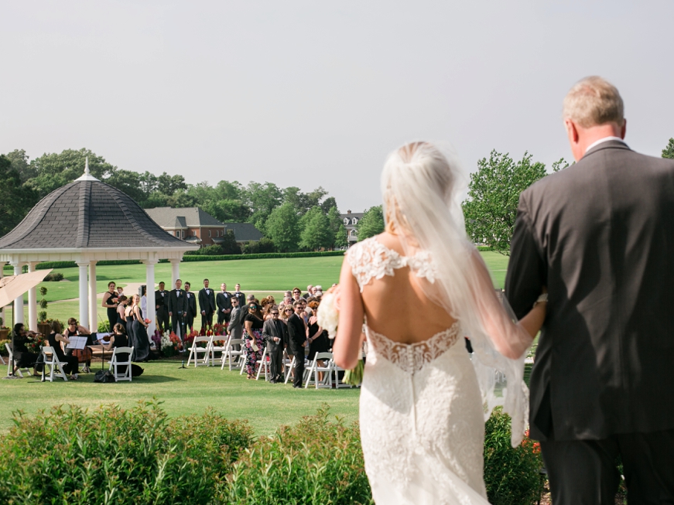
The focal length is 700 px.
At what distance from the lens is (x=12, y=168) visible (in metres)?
60.3

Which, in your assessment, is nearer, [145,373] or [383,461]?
[383,461]

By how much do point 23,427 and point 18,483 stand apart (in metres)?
0.48

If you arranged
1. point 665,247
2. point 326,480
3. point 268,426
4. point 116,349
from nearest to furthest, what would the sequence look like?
point 665,247
point 326,480
point 268,426
point 116,349

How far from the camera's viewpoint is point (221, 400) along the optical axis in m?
14.3

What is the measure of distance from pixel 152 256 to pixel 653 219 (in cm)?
2256

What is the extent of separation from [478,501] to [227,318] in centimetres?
2330

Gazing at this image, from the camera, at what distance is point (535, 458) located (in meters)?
5.29

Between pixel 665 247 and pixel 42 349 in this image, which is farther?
pixel 42 349

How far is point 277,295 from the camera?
52246 millimetres

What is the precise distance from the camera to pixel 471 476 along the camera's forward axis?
315 cm

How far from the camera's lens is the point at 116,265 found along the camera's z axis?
7527 centimetres

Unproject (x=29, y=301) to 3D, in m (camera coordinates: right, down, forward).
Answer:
(-10.23, 1.63, 23.58)

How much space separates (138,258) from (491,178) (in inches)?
605

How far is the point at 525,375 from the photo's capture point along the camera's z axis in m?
19.7

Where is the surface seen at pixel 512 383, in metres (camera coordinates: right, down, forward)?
(0.82, 0.61, 3.25)

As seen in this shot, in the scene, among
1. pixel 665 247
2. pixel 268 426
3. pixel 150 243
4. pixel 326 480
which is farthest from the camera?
pixel 150 243

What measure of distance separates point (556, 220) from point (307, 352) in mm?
16569

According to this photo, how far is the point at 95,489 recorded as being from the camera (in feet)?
13.4

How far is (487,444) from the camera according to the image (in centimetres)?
516

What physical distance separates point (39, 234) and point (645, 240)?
24305 mm

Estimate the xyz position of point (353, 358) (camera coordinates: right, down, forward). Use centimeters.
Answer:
(7, 47, 310)

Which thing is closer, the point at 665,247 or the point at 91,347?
the point at 665,247
